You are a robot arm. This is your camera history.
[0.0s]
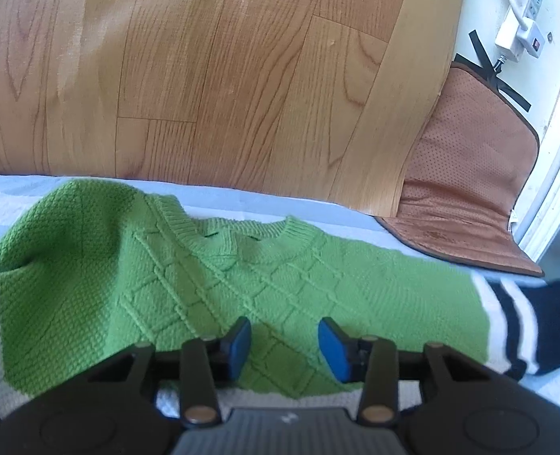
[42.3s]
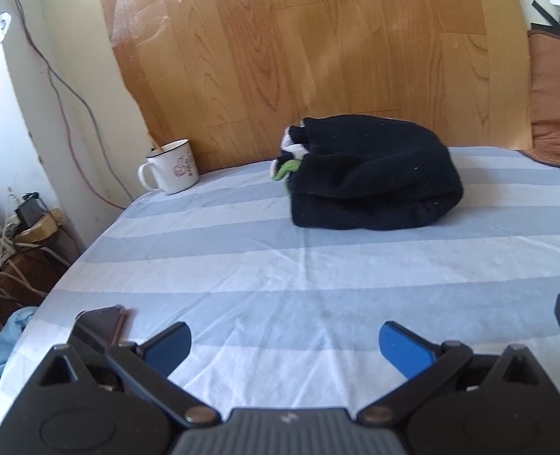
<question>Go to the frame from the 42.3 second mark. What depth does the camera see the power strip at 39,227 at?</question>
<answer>44.8 cm</answer>
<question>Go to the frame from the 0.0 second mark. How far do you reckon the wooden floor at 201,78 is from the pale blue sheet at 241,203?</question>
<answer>13.3 cm</answer>
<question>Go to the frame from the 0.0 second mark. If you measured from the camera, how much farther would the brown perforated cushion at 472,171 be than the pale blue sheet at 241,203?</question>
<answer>8.2 cm</answer>
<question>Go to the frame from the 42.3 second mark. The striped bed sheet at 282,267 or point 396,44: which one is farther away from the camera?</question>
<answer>point 396,44</answer>
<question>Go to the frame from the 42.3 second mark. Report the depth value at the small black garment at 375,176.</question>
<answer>25.2 cm</answer>
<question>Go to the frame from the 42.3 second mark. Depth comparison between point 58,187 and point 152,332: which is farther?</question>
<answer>point 58,187</answer>
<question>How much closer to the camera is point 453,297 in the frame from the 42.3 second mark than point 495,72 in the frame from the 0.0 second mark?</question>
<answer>12.0 cm</answer>
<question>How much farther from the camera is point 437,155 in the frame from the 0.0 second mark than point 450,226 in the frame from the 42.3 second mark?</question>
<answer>9.1 cm</answer>
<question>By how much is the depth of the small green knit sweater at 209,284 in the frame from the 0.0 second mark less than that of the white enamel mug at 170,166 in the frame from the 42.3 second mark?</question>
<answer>34.1 cm</answer>
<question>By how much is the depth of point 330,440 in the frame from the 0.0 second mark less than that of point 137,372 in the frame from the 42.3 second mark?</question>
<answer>2.5 cm</answer>
